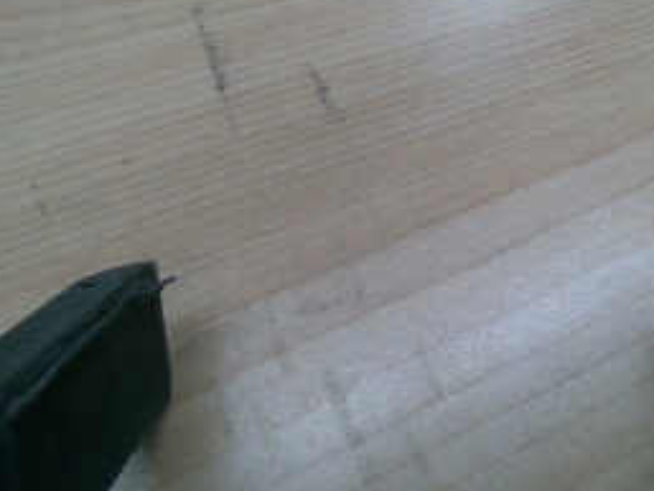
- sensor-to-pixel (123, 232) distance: 11.4 centimeters
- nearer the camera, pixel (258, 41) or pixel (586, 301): Pixel (586, 301)
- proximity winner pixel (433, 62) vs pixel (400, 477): Pixel (400, 477)
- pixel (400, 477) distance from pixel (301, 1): 11.3 centimeters
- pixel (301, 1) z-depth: 14.0 centimeters
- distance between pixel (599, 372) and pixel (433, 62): 7.7 centimeters
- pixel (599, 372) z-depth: 9.3 centimeters
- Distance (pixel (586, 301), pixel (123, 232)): 9.1 centimeters
